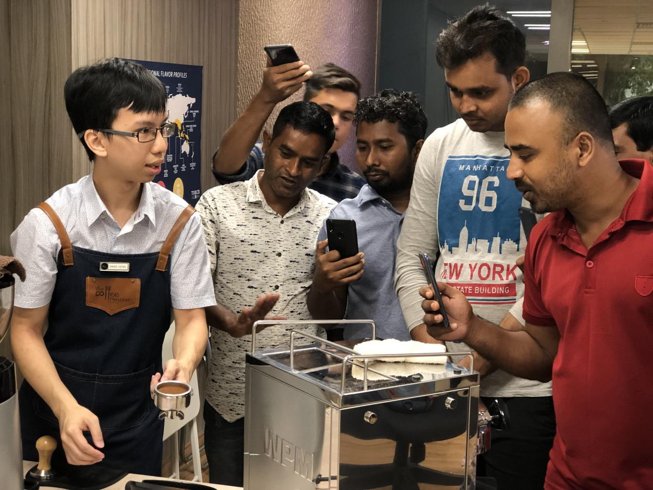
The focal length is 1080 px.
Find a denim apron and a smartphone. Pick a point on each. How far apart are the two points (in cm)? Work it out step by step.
Denim apron: pixel (107, 349), depth ≈ 219.0 cm
Smartphone: pixel (434, 285), depth ≈ 191.5 cm
Difference in the image plane ≈ 64.7 cm
Depth difference = 219.0 − 191.5 = 27.5 cm
Straight-line distance = √(difference in the image plane² + depth difference²) = √(64.7² + 27.5²) = 70.3 cm
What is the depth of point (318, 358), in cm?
175.9
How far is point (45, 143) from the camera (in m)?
2.978
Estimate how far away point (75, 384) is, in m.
2.187
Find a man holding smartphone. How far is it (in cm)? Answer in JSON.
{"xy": [374, 218], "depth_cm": 259.6}
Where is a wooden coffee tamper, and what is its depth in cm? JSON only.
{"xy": [44, 458], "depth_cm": 198.4}
